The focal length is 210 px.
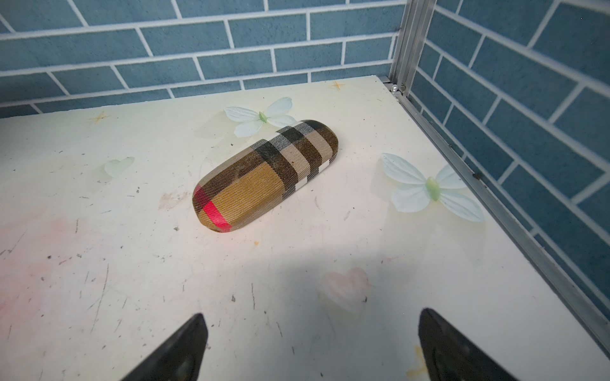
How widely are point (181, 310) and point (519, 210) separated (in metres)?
0.365

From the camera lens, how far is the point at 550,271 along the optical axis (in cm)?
19.6

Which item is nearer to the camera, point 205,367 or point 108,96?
point 205,367

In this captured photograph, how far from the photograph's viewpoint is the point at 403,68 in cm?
39.3

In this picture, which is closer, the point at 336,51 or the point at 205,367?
the point at 205,367

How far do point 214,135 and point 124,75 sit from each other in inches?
8.22

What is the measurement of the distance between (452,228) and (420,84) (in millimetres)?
301

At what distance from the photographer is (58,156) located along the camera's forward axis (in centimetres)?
27.7

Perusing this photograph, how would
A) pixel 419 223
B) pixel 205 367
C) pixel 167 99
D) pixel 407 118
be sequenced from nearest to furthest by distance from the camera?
1. pixel 205 367
2. pixel 419 223
3. pixel 407 118
4. pixel 167 99

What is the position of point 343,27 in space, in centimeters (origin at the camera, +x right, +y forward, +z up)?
(5.6, 35.3, 26.5)

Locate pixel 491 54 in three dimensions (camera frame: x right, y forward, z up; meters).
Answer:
(0.219, 0.258, 0.163)

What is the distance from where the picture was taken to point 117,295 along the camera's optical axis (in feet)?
0.557

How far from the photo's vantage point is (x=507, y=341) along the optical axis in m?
0.146

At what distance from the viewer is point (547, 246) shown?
231mm

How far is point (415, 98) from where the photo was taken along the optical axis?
412mm

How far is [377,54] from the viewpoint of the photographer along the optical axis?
39.3cm

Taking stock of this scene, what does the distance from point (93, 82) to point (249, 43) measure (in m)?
0.260

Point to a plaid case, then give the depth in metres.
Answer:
(264, 178), 0.198 metres
